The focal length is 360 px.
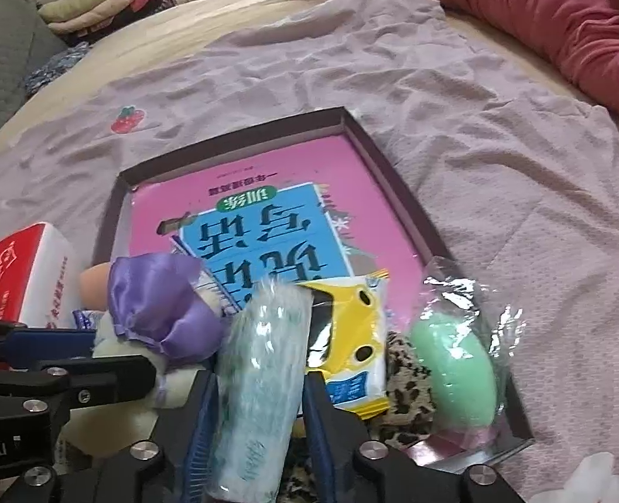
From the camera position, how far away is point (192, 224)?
28.2cm

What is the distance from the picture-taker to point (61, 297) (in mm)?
188

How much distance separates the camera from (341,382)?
0.467 feet

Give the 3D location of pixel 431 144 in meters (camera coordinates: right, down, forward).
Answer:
(0.104, -0.091, 0.285)

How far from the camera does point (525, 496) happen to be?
125 millimetres

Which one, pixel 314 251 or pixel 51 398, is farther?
pixel 314 251

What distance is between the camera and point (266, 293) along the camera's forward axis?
0.128m

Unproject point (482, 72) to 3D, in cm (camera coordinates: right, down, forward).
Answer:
(22.2, -22.6, 37.5)

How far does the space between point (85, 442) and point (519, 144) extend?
36.9 cm

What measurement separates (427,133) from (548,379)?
0.733 ft

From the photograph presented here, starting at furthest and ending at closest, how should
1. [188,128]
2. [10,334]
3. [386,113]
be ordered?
[188,128], [386,113], [10,334]

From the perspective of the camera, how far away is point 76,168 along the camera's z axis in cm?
41.1

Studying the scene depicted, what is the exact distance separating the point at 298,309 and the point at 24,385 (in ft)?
0.314

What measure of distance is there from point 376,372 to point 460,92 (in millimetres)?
333

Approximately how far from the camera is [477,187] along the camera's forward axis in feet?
0.845

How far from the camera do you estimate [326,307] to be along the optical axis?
17.5 centimetres

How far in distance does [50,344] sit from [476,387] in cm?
19.0

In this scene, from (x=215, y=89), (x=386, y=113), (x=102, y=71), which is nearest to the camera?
(x=386, y=113)

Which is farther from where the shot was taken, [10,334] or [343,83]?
[343,83]

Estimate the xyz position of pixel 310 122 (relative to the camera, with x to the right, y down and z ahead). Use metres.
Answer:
(0.003, -0.122, 0.325)

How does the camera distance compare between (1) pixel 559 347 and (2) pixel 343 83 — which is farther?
(2) pixel 343 83

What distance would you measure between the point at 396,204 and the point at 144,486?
0.776 feet

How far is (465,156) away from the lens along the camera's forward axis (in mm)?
279
